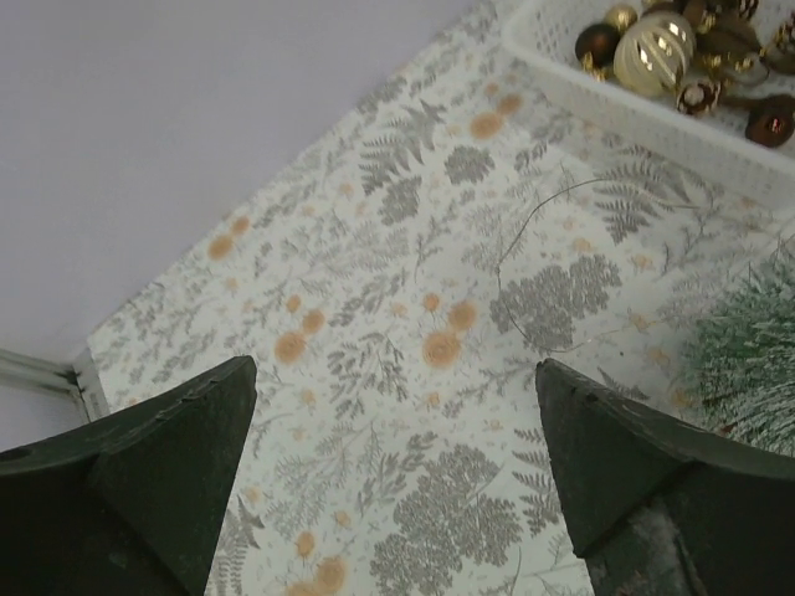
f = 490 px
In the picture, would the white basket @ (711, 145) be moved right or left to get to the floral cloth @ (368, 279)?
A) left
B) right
A
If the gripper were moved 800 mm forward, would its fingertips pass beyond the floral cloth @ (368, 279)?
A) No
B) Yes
B
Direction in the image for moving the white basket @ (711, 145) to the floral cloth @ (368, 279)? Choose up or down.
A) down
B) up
A
